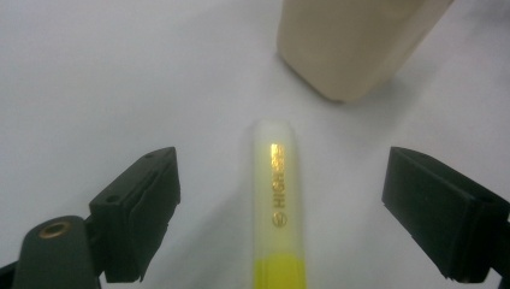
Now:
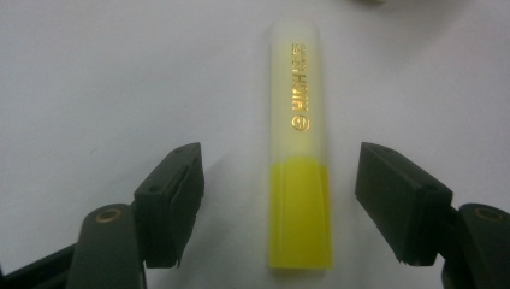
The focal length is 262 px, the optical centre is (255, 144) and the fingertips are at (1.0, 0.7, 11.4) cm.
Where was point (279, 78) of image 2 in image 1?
[261, 177]
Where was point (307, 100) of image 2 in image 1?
[285, 197]
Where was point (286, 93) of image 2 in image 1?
[267, 190]
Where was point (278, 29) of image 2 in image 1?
[259, 131]
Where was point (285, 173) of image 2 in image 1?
[266, 266]
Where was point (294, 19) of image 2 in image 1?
[272, 121]
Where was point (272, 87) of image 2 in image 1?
[255, 184]
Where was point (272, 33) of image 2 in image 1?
[254, 133]
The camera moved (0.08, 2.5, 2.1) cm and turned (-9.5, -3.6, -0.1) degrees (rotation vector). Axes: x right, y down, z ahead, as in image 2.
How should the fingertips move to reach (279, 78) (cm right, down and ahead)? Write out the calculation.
Match in image 1: (261, 177)
Lens distortion: small
Corrected for the turn = (261, 177) rotated by (9.5, 3.6, 0.1) degrees = (277, 133)
Parallax in y = 133 - 78 = 55 px
Pixels from centre = 133 - 144 = -11 px
Depth = (focal length × move down - pixels from centre × move ahead) / parallax = (262 × 2.5 - (-11) × 2.1) / 55 = (655 - (-23.1)) / 55 = 678.1 / 55 = 12.3 cm
Right of the camera = (x - centre x) × depth / focal length = (279 - 255) × 12.3 / 262 = 1.1 cm
Down from the camera = (y - centre y) × depth / focal length = (78 - 144) × 12.3 / 262 = -3.1 cm
Offset = (right, down, depth) - fingertips = (1.1, -3.1, 12.3) - (1.0, 0.7, 11.4) = (0.1, -3.8, 0.9) cm
Is that point where the fingertips would close? no
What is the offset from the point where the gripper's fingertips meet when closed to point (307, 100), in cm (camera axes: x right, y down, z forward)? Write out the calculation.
Match in image 1: (285, 197)
Lens distortion: small
Corrected for the turn = (285, 197) rotated by (9.5, 3.6, 0.1) degrees = (301, 153)
Parallax in y = 153 - 100 = 53 px
Pixels from centre = 153 - 144 = 9 px
Depth = (focal length × move down - pixels from centre × move ahead) / parallax = (262 × 2.5 - 9 × 2.1) / 53 = (655 - 18.9) / 53 = 636.1 / 53 = 12.0 cm
Right of the camera = (x - centre x) × depth / focal length = (307 - 255) × 12.0 / 262 = 2.4 cm
Down from the camera = (y - centre y) × depth / focal length = (100 - 144) × 12.0 / 262 = -2.0 cm
Offset = (right, down, depth) - fingertips = (2.4, -2.0, 12.0) - (1.0, 0.7, 11.4) = (1.4, -2.7, 0.6) cm
Is that point where the fingertips would close? no
